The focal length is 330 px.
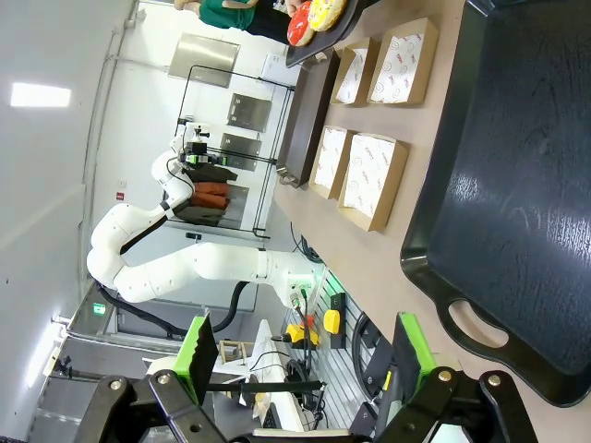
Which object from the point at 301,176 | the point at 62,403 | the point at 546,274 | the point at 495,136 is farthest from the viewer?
the point at 62,403

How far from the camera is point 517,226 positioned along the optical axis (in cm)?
27.4

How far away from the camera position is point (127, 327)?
3.949 meters

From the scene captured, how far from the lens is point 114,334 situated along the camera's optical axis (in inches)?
142.49

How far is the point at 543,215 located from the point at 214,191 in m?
4.246

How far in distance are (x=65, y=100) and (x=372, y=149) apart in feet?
10.956

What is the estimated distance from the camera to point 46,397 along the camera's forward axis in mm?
2384

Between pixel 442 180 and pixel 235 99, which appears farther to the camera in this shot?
pixel 235 99

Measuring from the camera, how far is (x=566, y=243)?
8.64 inches

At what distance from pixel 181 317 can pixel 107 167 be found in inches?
90.56

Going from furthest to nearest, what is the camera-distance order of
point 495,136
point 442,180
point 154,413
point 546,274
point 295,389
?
point 295,389 > point 442,180 > point 495,136 > point 546,274 > point 154,413

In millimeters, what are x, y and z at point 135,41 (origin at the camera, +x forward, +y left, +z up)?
(3521, 2096, 2447)

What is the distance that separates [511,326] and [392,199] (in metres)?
0.274

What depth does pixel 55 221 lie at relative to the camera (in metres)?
2.897

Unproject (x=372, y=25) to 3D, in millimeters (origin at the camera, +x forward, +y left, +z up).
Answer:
(631, -168, 449)

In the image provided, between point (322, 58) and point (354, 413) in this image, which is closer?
point (354, 413)

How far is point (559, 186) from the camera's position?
0.231 metres

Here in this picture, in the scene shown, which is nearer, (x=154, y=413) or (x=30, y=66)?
(x=154, y=413)

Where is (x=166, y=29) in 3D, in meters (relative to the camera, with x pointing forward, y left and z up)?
(3.585, 1.687, 2.603)

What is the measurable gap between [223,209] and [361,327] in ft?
12.452

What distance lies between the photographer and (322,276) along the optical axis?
3.313ft

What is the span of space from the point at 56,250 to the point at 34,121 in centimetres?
150.9

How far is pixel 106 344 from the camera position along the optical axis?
10.314 feet
